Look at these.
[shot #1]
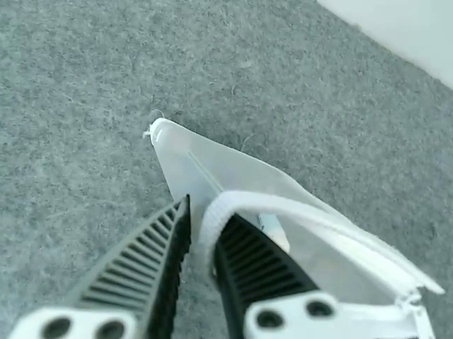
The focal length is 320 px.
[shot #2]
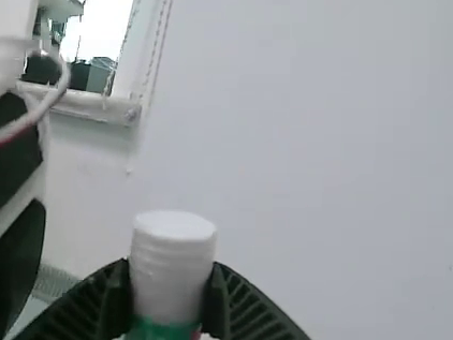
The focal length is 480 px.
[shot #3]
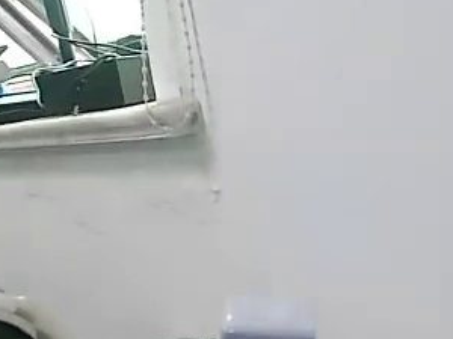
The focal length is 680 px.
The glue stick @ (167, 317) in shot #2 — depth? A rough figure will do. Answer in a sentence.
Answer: The distance between the lens and the glue stick @ (167, 317) in shot #2 is 0.12m.
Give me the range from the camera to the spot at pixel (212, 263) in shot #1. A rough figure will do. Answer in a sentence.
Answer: The z-distance from the camera to the spot at pixel (212, 263) in shot #1 is 0.11m.
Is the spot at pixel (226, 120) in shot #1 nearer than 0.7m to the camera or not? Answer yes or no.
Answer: Yes.
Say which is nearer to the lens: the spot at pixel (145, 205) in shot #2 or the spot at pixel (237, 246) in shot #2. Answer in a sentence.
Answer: Between the spot at pixel (145, 205) in shot #2 and the spot at pixel (237, 246) in shot #2, the one that comes first in depth is the spot at pixel (237, 246) in shot #2.
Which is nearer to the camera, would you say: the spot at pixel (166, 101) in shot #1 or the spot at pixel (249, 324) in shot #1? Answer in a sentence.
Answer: Out of the spot at pixel (166, 101) in shot #1 and the spot at pixel (249, 324) in shot #1, closest to the camera is the spot at pixel (249, 324) in shot #1.
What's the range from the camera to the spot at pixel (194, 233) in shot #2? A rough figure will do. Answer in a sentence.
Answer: The spot at pixel (194, 233) in shot #2 appears at a camera distance of 0.12m.
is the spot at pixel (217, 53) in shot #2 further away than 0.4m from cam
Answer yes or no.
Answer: Yes.
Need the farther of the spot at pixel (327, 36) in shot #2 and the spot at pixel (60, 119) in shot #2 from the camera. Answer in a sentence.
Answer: Looking at the spot at pixel (327, 36) in shot #2 and the spot at pixel (60, 119) in shot #2, the one further back is the spot at pixel (60, 119) in shot #2.
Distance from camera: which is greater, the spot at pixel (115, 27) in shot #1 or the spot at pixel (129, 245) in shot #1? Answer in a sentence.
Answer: When the spot at pixel (115, 27) in shot #1 and the spot at pixel (129, 245) in shot #1 are compared by camera distance, the farther is the spot at pixel (115, 27) in shot #1.
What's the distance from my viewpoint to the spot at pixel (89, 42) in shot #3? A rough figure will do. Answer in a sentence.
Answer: The camera depth at the spot at pixel (89, 42) in shot #3 is 0.88m.
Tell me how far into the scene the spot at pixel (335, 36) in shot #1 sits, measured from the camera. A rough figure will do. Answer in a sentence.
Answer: The depth of the spot at pixel (335, 36) in shot #1 is 0.38m.
